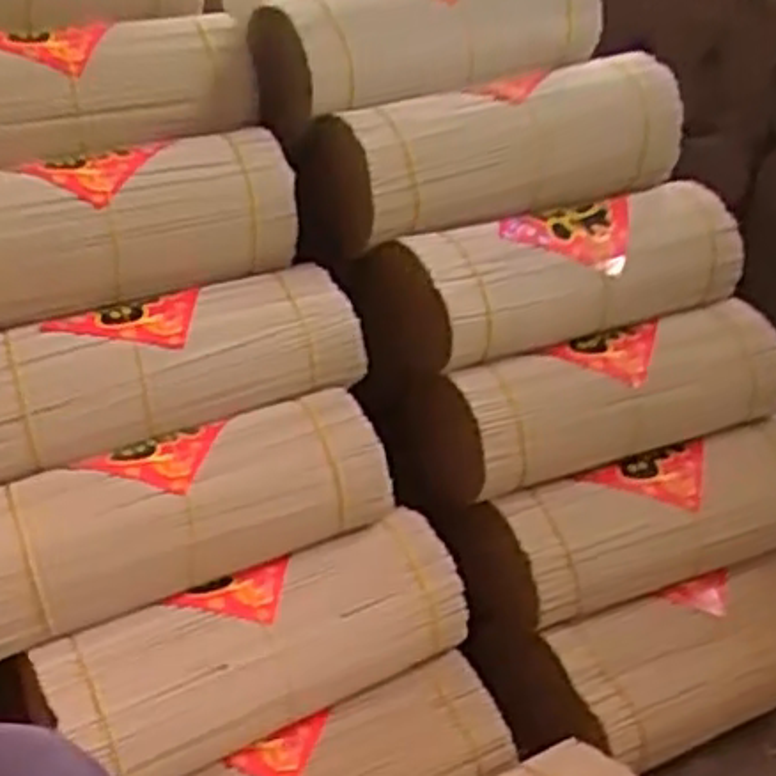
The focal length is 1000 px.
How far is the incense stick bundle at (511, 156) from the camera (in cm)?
92.5
